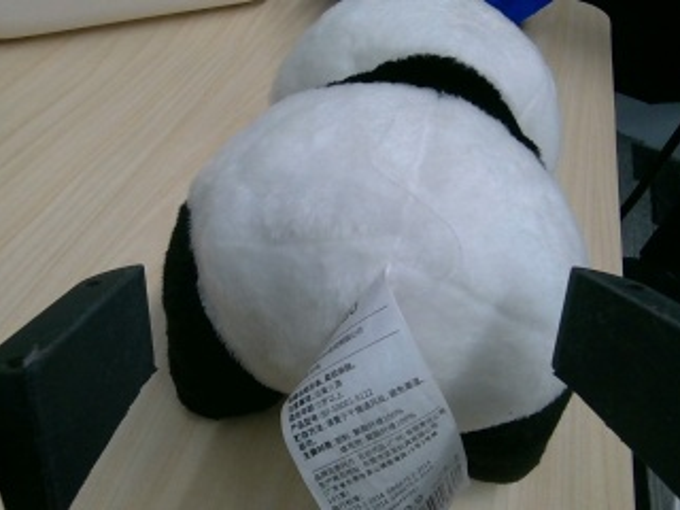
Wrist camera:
[request] Could you estimate how far the point at <7, 181> is from the camera? (in millimeters) A rough figure will do.
[reply] Approx. 246 mm.
[request] Please determine how far apart the point at <455, 262> and the point at <52, 120> are. (in millimeters) A rough figure will do.
[reply] Approx. 277 mm.
[request] Please tell me whether the point at <528, 457> or the point at <657, 194> is farther from the camera.
[reply] The point at <657, 194>.
[request] Could you figure out which of the point at <24, 107> and the point at <455, 262> is farther away?
[reply] The point at <24, 107>.
[request] What's the distance to the point at <52, 120> from the camera position? (in millimeters) A rough figure will do.
[reply] Approx. 277 mm.
